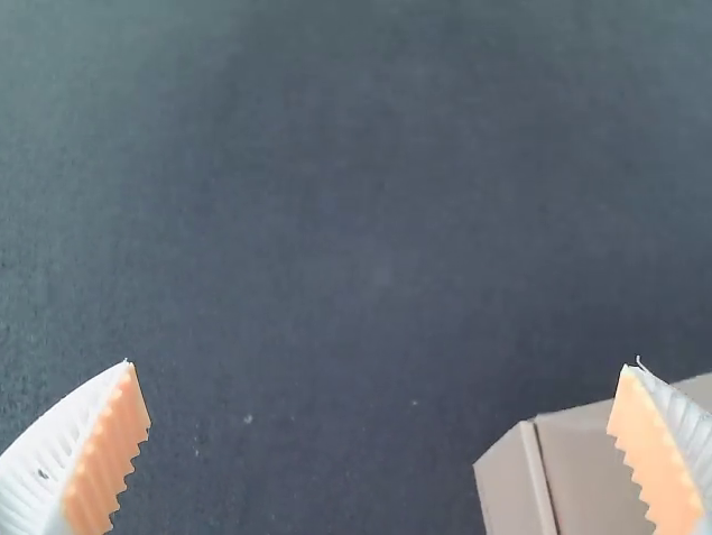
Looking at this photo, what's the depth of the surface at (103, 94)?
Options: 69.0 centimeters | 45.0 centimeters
45.0 centimeters

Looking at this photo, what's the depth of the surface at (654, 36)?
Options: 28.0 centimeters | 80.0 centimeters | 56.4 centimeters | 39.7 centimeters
56.4 centimeters

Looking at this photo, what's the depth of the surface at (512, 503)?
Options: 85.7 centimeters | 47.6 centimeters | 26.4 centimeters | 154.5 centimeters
26.4 centimeters

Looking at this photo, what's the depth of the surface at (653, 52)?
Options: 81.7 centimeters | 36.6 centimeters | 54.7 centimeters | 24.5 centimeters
54.7 centimeters

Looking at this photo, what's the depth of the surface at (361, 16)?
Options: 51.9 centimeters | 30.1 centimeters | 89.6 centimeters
51.9 centimeters

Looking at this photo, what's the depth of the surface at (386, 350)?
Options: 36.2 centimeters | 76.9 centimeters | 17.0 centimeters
36.2 centimeters

